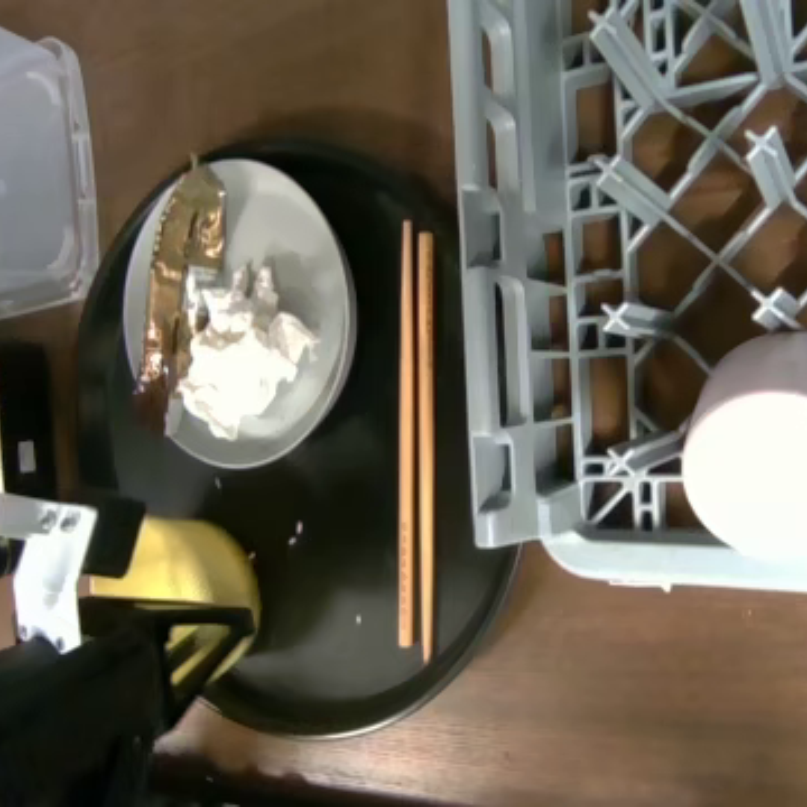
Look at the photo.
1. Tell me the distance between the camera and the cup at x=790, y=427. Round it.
0.23 metres
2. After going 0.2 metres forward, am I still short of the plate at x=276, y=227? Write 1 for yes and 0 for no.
1
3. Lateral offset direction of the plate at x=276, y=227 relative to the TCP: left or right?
left
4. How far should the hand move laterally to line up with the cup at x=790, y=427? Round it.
0.09 metres to the right
